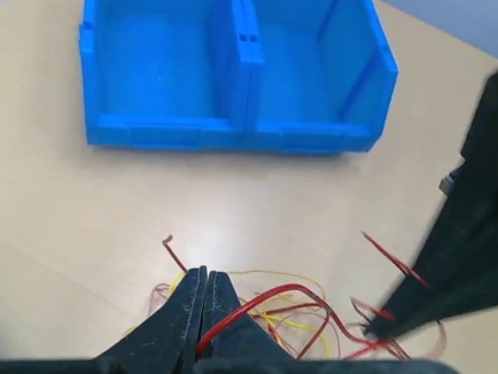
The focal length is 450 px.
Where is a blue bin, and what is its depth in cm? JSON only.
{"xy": [216, 47], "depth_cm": 51.6}
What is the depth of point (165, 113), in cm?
50.1
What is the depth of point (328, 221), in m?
0.48
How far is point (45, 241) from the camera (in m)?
0.41
